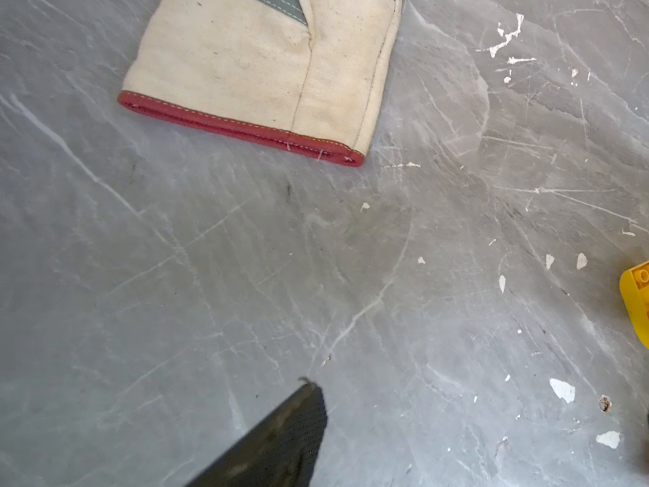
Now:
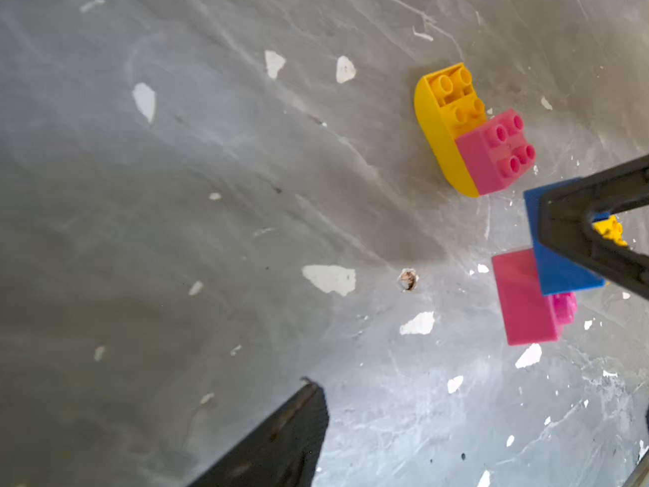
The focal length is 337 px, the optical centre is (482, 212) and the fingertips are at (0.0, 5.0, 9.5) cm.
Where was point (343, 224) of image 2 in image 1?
[571, 357]
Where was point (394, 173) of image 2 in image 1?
[602, 327]
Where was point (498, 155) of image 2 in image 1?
out of view
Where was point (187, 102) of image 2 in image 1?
[515, 283]
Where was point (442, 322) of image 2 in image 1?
[624, 443]
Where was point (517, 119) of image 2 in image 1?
out of view
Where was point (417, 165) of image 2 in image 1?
[617, 322]
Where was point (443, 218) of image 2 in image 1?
[631, 364]
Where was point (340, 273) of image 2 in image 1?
[567, 387]
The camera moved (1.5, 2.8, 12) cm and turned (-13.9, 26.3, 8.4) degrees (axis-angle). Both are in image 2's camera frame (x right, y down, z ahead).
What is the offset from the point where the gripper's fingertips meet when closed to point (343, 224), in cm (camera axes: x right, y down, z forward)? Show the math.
Same point in image 1: (571, 357)
Lens distortion: small
With the camera's turn undone = (571, 357) rotated by (13.9, -26.3, -8.4) degrees = (425, 263)
Disparity in x = 425 - 343 = 82 px
Pixels from centre = 425 - 482 = -57 px
Depth = (focal length * move right - pixels from centre * move ahead) / disparity = (337 * 1.5 - (-57) * 12) / 82 = (505.5 - (-684)) / 82 = 1189.5 / 82 = 14.5 cm
Right of the camera = (x - centre x) * depth / focal length = (343 - 482) * 14.5 / 337 = -6.0 cm
Down from the camera = (y - centre y) * depth / focal length = (224 - 212) * 14.5 / 337 = 0.5 cm
From the fingertips = (right, down, depth) - fingertips = (-6.0, 0.5, 14.5) - (0.0, 5.0, 9.5) = (-6.0, -4.5, 5.0) cm
Would the fingertips close on that exact spot? no
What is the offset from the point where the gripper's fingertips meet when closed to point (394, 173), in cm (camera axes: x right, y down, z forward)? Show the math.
Same point in image 1: (602, 327)
Lens distortion: small, but non-square pixels can throw off triangulation
Depth by eye: about 16.8 cm
Right of the camera = (x - centre x) * depth / focal length = (394 - 482) * 16.8 / 337 = -4.4 cm
Down from the camera = (y - centre y) * depth / focal length = (173 - 212) * 16.8 / 337 = -1.9 cm
From the fingertips = (right, down, depth) - fingertips = (-4.4, -1.9, 16.8) - (0.0, 5.0, 9.5) = (-4.4, -6.9, 7.3) cm
Would the fingertips close on that exact spot? no
